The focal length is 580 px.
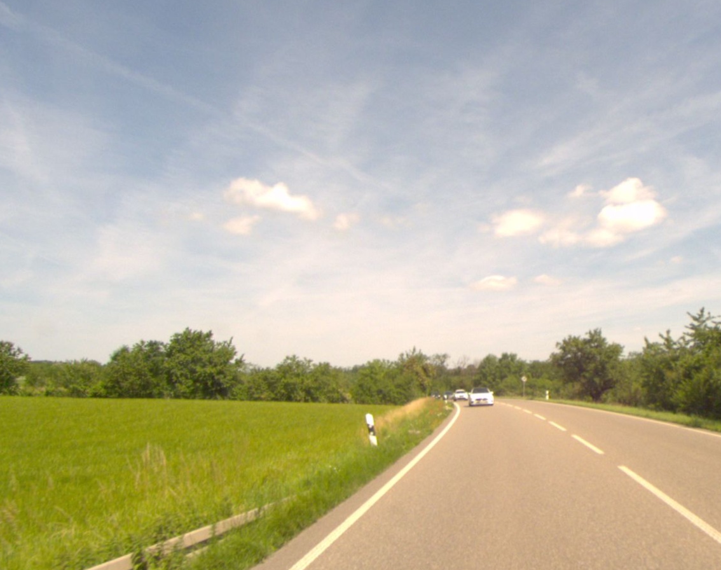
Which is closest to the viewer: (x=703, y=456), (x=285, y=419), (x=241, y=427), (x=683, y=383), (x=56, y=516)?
(x=703, y=456)

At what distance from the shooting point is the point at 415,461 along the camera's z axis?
12239mm

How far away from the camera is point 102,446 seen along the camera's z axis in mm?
24340

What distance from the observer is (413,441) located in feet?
51.4

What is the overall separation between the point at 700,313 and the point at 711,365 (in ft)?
50.5

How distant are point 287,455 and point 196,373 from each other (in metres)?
56.2

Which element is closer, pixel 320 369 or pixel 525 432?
pixel 525 432

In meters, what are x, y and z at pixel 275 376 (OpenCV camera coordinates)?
(-10.31, 12.37, 80.59)

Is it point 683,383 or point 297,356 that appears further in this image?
point 297,356

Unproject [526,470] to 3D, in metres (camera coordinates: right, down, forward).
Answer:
(3.00, 3.33, 9.85)

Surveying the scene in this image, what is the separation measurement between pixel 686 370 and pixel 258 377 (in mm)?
61166

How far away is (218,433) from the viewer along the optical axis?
1181 inches

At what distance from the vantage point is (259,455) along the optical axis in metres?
22.4

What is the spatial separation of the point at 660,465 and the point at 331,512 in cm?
612

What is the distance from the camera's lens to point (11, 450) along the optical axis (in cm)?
2343

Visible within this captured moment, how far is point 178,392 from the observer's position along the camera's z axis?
77425 mm

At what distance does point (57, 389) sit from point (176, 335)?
44.0 feet

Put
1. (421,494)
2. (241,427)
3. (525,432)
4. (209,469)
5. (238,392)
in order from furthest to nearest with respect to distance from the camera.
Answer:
(238,392) > (241,427) > (209,469) > (525,432) > (421,494)

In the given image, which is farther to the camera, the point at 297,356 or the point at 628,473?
the point at 297,356

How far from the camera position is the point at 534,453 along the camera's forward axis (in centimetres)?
1204

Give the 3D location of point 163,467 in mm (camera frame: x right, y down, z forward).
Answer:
(-5889, 5787, 19484)

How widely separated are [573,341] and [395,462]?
50.0 metres

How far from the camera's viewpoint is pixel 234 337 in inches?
3270
